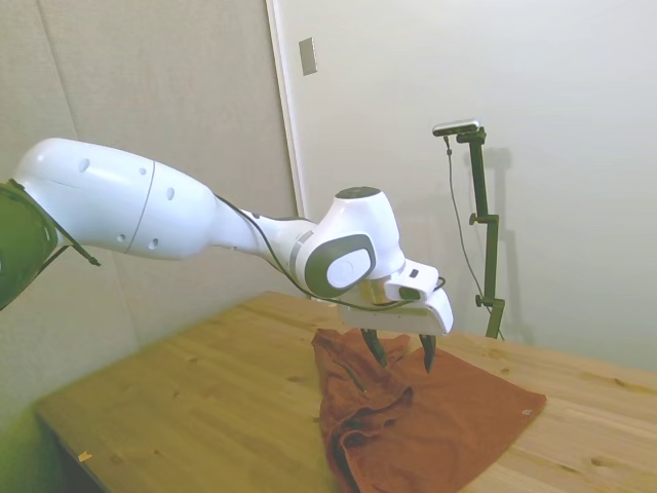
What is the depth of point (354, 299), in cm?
69.4
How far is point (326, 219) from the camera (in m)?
0.581
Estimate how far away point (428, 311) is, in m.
0.630
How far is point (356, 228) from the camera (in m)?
0.569
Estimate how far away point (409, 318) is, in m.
0.657
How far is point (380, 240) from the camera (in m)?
0.588
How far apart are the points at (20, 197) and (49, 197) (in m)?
0.028
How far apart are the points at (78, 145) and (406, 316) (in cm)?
50.2
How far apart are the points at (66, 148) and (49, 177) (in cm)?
3.4
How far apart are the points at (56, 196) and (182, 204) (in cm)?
11.1
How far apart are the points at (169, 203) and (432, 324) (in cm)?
42.9
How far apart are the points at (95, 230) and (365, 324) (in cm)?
45.4
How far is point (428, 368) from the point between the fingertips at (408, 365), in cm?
4.8
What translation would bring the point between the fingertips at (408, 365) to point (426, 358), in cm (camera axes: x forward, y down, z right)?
-4.7, -2.4, 2.2
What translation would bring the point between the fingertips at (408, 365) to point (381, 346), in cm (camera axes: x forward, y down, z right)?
0.1, -3.4, -4.9
